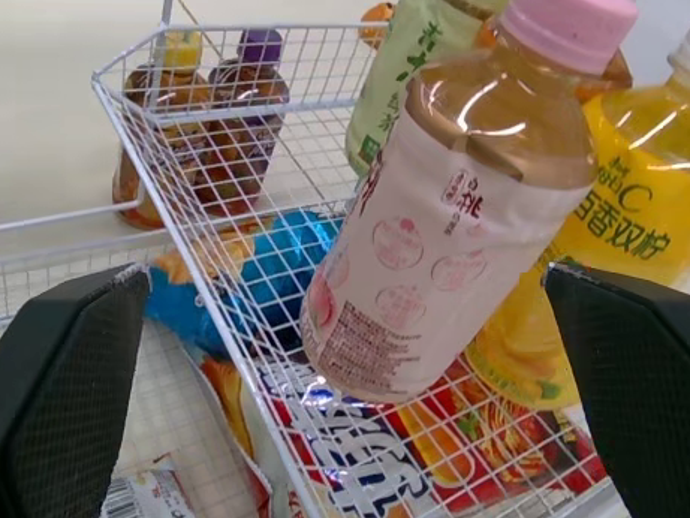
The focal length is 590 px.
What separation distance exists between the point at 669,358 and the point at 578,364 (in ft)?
0.088

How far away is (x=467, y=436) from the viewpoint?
0.334 metres

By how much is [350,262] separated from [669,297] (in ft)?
0.416

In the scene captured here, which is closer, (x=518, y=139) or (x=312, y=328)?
(x=518, y=139)

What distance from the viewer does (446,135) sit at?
0.156m

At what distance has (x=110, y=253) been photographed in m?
0.423

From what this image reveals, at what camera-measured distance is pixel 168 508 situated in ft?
0.936

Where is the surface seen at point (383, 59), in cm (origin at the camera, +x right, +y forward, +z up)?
(2.0, 30.9, 10.6)

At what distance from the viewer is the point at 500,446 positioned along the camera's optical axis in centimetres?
33.9

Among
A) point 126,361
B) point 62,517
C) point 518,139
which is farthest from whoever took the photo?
point 518,139

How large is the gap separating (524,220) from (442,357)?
0.066m

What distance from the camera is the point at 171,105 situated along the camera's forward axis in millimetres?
360

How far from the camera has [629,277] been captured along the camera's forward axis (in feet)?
0.308

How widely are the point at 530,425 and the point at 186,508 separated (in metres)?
0.195

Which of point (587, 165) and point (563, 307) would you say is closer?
point (563, 307)

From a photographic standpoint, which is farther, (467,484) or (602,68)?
(467,484)

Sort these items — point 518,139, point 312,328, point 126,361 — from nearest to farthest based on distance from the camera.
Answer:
point 126,361
point 518,139
point 312,328

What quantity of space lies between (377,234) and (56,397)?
13.0 cm

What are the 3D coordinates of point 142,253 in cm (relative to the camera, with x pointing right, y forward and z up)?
(-15.4, 43.4, 0.4)

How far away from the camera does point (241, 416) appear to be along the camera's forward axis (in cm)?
32.3

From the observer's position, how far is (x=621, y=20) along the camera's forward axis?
0.150m

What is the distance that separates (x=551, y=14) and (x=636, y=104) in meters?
0.054

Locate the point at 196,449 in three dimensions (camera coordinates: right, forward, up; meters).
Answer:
(-0.090, 0.352, -0.115)
